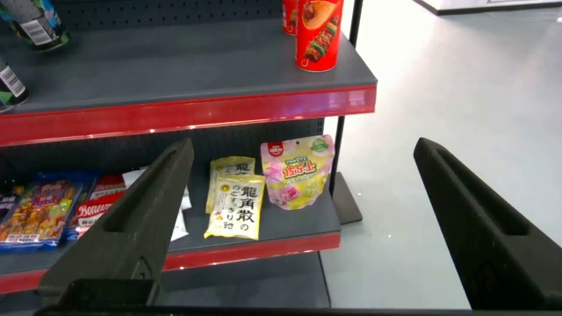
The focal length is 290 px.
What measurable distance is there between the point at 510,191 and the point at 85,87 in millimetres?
1873

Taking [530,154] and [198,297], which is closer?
[198,297]

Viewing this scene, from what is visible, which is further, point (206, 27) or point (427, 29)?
point (427, 29)

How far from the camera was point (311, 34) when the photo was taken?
407 millimetres

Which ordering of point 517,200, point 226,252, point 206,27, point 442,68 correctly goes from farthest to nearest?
point 442,68 → point 517,200 → point 226,252 → point 206,27

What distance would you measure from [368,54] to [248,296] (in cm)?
214.9

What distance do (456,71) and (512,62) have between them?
0.557 meters

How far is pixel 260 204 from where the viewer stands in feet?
2.570

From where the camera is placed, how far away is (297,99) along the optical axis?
41.4 centimetres

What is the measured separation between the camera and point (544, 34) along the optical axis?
2757mm

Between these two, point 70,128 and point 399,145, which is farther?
point 399,145

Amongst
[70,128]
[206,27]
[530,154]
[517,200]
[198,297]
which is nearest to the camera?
[70,128]

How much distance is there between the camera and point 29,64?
1.613ft

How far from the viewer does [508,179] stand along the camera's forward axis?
156.8 centimetres

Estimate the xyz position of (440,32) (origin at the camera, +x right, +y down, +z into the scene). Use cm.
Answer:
(154.8, -122.0, 277.7)

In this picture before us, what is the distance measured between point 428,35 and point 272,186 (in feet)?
8.933

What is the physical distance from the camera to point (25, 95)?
15.78 inches

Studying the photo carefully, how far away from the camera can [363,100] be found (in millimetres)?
428

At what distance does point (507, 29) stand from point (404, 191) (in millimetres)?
2491

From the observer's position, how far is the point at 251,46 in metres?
0.522

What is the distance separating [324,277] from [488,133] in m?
1.500

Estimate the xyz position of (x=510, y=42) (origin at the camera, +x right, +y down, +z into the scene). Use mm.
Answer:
(2114, -1061, 2639)

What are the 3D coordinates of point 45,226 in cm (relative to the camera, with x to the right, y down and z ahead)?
(-58.1, 17.1, 71.1)
